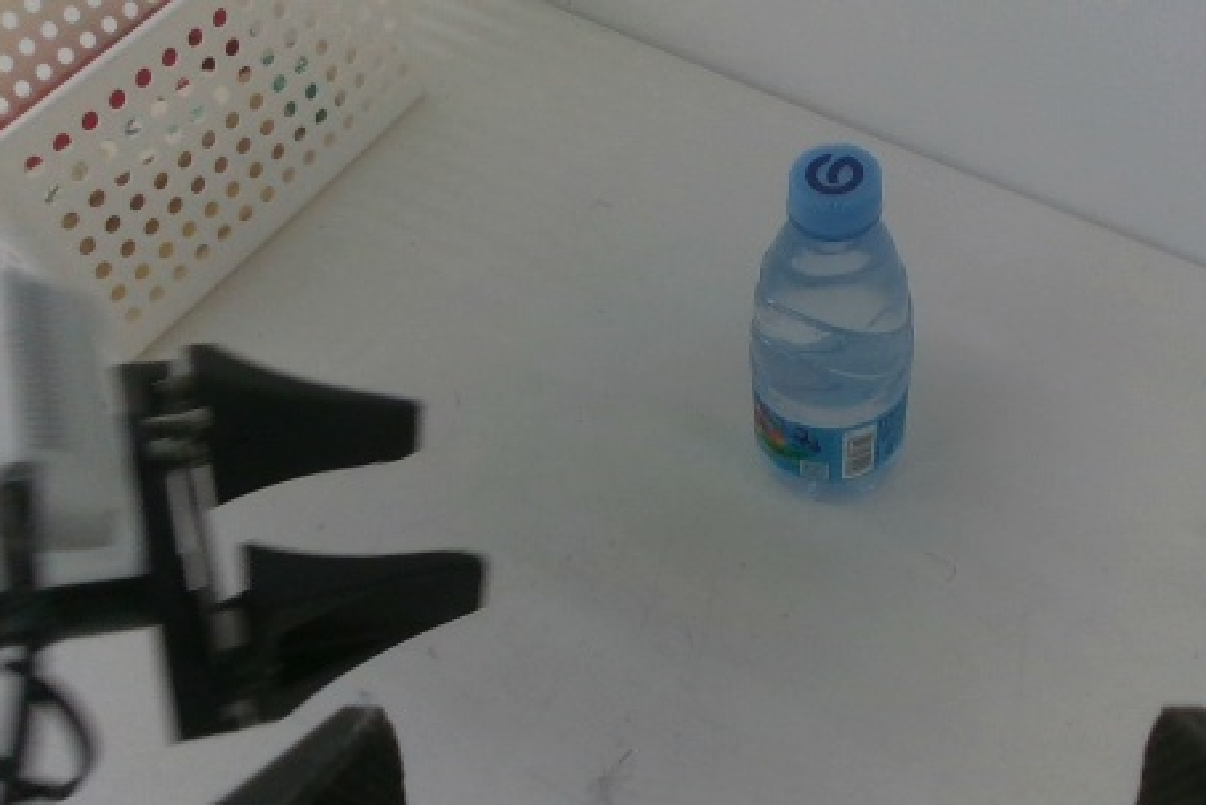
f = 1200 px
| the bottle grasp width | 6 centimetres |
| camera proximity the bottle vs the dustbin | The bottle |
| the bottle near x=835, y=336 ↔ the dustbin near x=171, y=160 distance | 32 centimetres |
